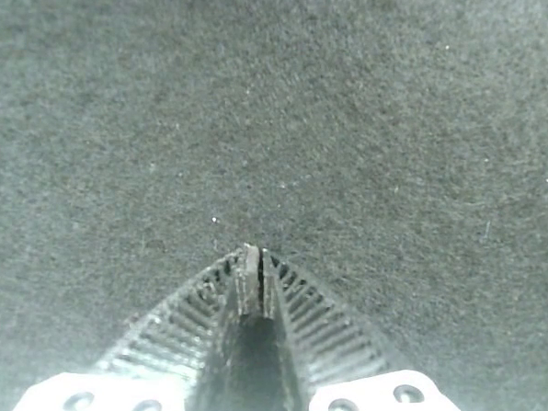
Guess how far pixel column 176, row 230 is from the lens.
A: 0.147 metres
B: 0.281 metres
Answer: A
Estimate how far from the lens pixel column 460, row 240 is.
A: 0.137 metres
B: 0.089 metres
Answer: A
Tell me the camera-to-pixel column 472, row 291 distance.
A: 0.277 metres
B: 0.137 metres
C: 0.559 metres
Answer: B
